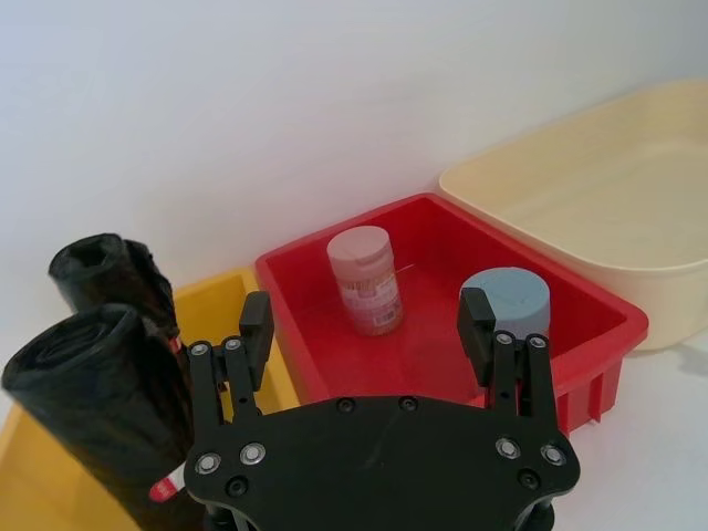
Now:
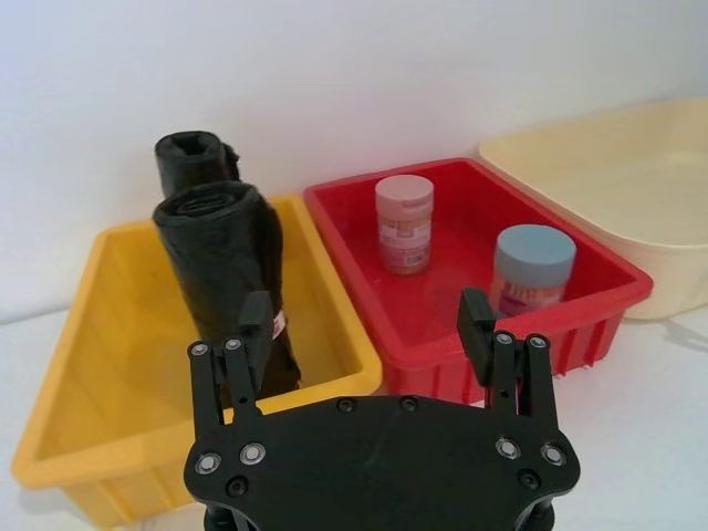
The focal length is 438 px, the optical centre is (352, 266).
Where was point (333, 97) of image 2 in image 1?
[267, 159]
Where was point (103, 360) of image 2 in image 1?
[34, 508]
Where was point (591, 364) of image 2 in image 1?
[597, 418]
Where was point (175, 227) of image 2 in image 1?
[26, 388]
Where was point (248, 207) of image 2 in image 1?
[119, 340]
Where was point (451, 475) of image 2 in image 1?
on the gripper
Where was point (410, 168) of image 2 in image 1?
[369, 215]
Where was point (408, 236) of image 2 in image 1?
[371, 295]
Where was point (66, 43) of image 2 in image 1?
out of view
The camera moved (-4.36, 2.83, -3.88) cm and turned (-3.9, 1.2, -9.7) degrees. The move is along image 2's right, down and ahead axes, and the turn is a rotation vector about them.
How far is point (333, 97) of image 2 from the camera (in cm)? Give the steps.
Match in image 1: (267, 159)
Lens distortion: small
Corrected for the turn = (267, 159) rotated by (3.9, -1.2, 9.7) degrees = (278, 112)
Parallax in x = 278 − 333 = -55 px
Pixels from centre = 278 − 352 = -74 px
Depth = (focal length × move right − pixels from centre × move ahead) / parallax = (438 × (-4.36) − (-74) × (-3.88)) / (-55) = (-1909.68 − 287.12) / (-55) = -2196.8 / (-55) = 39.9 cm
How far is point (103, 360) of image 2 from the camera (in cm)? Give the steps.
Match in image 1: (34, 508)
Lens distortion: small
Corrected for the turn = (34, 508) rotated by (3.9, -1.2, 9.7) degrees = (-4, 418)
Parallax in x = -4 − 103 = -107 px
Pixels from centre = -4 − 352 = -356 px
Depth = (focal length × move right − pixels from centre × move ahead) / parallax = (438 × (-4.36) − (-356) × (-3.88)) / (-107) = (-1909.68 − 1381.28) / (-107) = -3290.96 / (-107) = 30.8 cm
